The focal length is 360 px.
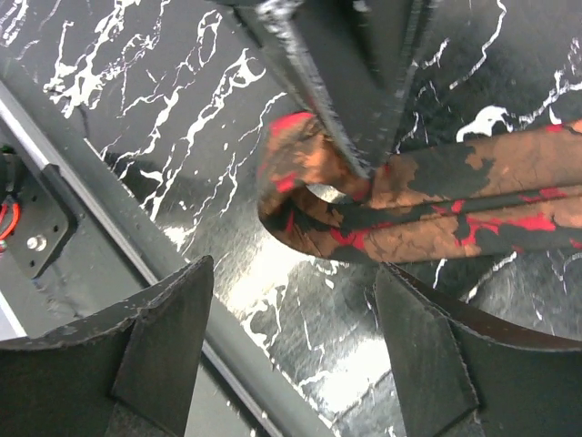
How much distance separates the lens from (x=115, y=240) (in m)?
0.290

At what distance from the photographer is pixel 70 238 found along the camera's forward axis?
0.303 meters

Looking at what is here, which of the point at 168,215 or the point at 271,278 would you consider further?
the point at 168,215

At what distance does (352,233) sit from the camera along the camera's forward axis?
205mm

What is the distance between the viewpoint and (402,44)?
4.30 inches

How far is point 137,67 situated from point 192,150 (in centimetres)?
9.4

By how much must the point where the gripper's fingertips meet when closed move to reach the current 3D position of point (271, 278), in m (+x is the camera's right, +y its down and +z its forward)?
(-0.014, 0.017, 0.086)

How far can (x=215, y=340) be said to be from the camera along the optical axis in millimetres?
254

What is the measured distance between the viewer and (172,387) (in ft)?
0.344

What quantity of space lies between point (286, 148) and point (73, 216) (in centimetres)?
25.1

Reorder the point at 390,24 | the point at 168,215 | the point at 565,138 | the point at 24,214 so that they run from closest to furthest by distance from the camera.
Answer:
the point at 390,24
the point at 565,138
the point at 168,215
the point at 24,214

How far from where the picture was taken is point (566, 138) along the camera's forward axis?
0.556 ft

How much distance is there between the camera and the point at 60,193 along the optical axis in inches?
12.23

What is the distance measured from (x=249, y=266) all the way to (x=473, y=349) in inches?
7.30

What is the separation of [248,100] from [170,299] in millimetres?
184

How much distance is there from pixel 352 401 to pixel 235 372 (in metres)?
0.084

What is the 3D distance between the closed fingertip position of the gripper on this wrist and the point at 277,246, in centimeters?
8.7

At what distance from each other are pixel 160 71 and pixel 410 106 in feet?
0.644

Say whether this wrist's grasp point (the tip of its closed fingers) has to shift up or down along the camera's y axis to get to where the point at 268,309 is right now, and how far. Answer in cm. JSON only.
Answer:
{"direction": "down", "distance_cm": 3.8}

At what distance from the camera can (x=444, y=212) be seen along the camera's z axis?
19.5 centimetres

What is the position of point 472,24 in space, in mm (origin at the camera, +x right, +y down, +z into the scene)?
(102, -114, 202)

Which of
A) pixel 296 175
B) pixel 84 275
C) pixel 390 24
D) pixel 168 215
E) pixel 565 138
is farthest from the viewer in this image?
pixel 84 275

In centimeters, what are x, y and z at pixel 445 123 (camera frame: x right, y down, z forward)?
(8.7, -5.7, 20.4)

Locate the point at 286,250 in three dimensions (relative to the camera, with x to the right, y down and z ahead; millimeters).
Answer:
(-5, 18, 233)

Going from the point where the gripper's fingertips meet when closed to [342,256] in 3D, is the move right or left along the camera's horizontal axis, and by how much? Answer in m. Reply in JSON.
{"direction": "right", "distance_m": 0.029}

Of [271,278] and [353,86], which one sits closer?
[353,86]

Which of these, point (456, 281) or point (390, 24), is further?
point (456, 281)
